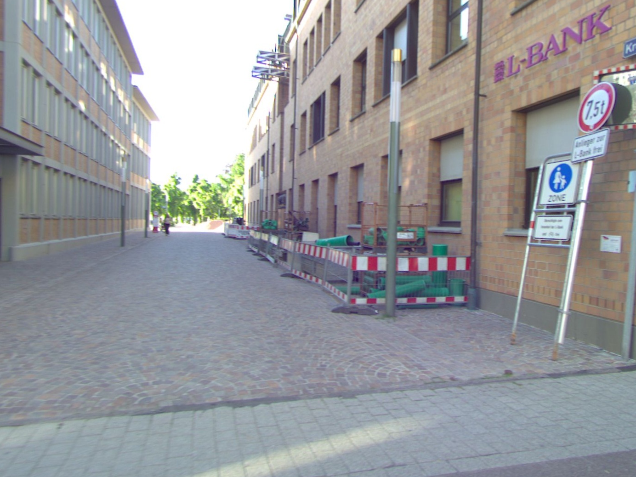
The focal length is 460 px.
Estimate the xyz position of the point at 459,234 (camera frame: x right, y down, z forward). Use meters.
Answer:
(2.98, -0.09, 9.53)

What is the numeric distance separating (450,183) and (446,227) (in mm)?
1528

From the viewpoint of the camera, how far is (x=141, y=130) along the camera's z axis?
160 ft

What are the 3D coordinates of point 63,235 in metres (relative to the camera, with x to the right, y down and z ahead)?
(-11.30, -0.12, 20.50)

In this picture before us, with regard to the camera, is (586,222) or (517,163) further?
(517,163)

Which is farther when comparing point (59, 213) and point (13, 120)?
point (59, 213)

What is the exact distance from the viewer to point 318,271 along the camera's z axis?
12.5 metres

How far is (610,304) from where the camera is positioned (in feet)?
21.1

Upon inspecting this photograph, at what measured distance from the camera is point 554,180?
6.03m

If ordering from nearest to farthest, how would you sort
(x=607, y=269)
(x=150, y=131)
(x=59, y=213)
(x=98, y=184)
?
(x=607, y=269) → (x=59, y=213) → (x=98, y=184) → (x=150, y=131)

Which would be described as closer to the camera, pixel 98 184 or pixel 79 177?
pixel 79 177

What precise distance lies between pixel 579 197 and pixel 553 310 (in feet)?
6.84

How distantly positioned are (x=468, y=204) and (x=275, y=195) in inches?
985

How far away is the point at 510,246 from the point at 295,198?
1921cm

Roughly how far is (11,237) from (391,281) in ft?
44.2

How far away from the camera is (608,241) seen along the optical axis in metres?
6.00

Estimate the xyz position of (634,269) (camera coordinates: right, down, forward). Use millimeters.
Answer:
(3889, 370, 5528)

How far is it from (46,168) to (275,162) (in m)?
17.2

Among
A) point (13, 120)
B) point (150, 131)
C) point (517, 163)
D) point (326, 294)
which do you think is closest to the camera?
point (517, 163)

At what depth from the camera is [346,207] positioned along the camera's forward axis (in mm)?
17100

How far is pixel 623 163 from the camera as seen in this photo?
19.1 ft

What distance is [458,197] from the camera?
1085 centimetres

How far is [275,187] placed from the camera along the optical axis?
1320 inches
